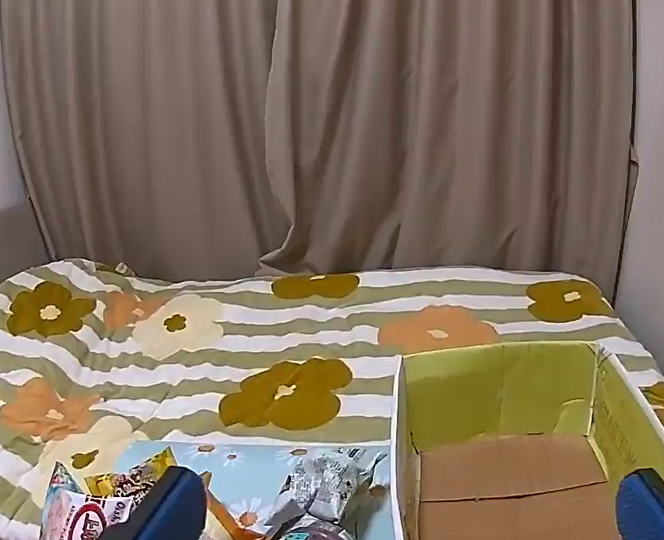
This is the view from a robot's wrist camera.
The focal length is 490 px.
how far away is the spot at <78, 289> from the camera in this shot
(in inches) About 58.3 in
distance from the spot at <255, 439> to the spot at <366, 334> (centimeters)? About 43.9 cm
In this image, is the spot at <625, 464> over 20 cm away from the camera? Yes
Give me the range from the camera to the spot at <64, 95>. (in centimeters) About 153.4 cm
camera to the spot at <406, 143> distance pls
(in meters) About 1.522 m
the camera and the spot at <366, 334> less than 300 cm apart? Yes
